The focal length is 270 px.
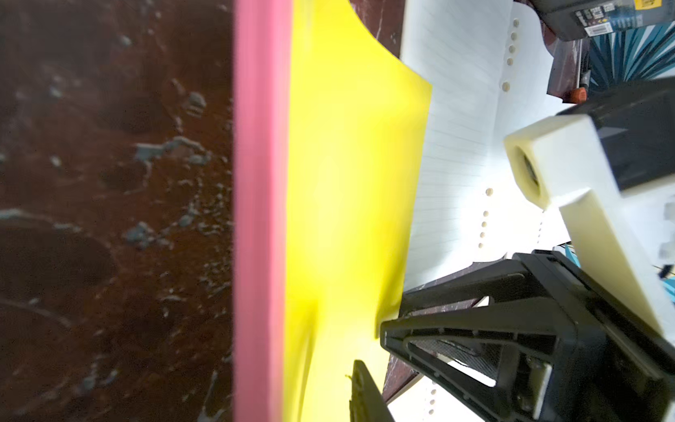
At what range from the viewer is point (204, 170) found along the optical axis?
8.5cm

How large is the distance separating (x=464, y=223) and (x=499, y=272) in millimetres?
83

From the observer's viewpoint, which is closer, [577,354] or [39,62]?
[39,62]

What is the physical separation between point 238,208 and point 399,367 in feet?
0.563

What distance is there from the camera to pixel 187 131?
80mm

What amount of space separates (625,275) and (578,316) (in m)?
0.022

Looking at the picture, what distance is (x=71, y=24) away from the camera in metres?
0.059

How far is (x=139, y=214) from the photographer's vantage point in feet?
0.242

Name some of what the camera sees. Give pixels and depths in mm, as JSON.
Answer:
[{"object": "stickers", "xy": [621, 9], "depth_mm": 283}]

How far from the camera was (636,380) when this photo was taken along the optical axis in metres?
0.104

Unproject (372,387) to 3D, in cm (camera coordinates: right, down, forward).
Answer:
(1.0, 4.8, 8.0)

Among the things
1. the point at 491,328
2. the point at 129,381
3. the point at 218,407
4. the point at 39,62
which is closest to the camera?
the point at 39,62

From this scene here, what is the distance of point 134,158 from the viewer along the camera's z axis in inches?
2.80

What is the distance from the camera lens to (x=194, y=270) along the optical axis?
0.285 feet

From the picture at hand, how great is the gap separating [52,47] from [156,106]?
2.2 centimetres

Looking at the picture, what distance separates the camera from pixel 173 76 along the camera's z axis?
7.5 centimetres

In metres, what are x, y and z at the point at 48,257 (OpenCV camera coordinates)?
(-0.071, 0.011, 0.061)

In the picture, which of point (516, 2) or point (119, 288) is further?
point (516, 2)
